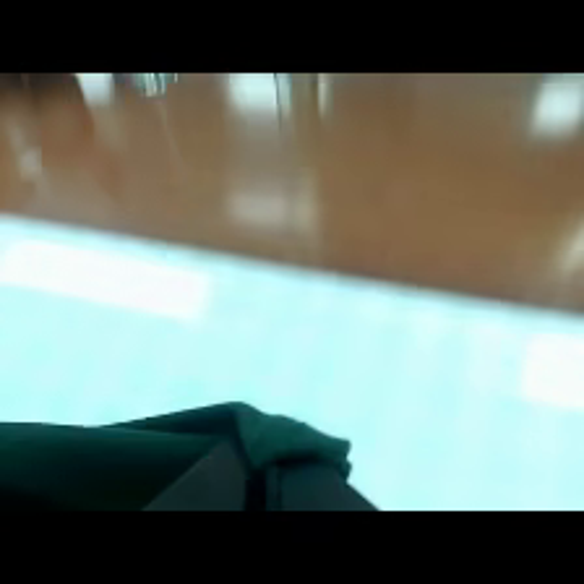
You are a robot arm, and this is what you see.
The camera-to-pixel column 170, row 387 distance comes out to 78 cm.
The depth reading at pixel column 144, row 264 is 91 cm.
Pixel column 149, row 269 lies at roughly 90 cm from the camera.
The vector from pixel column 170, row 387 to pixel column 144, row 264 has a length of 22 cm.
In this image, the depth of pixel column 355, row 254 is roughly 87 cm.
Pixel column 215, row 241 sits 92 cm from the camera.
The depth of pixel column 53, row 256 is 94 cm.
